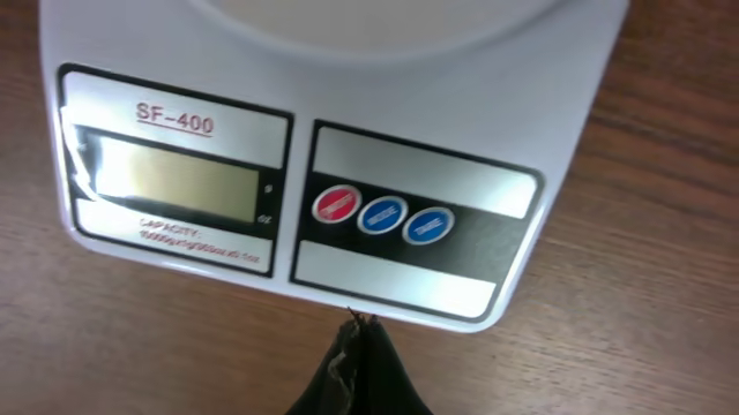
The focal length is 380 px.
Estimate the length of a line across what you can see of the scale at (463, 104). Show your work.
Actual size ~ 15.6 cm
Edge pixels: (54, 166), (568, 166)
Apparent size = 568 - 54 = 514 px
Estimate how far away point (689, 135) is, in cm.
12.3
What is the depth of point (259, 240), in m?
0.121
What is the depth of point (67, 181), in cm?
11.8
